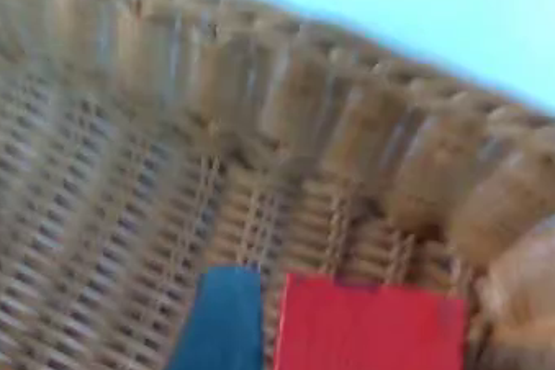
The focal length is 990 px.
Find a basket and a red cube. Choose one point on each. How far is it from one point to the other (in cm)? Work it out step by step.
Basket: at (212, 71), depth ≈ 31.9 cm
Red cube: at (369, 356), depth ≈ 26.8 cm
Offset across the image ≈ 8.6 cm
Depth offset = 31.9 - 26.8 = 5.1 cm
Straight-line distance = √(offset across the image² + depth offset²) = √(8.6² + 5.1²) = 10.0 cm
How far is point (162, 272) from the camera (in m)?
0.331
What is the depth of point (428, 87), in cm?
29.3
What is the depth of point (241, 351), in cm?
9.3
